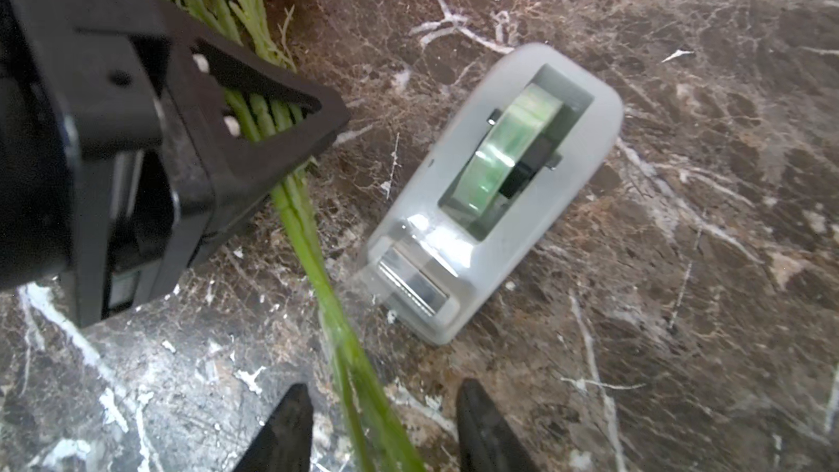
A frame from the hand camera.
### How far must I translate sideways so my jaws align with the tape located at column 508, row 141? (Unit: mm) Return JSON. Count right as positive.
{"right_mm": 42}

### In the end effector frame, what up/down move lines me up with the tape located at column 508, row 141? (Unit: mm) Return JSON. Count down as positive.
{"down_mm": -50}

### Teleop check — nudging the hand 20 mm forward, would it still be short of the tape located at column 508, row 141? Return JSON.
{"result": true}

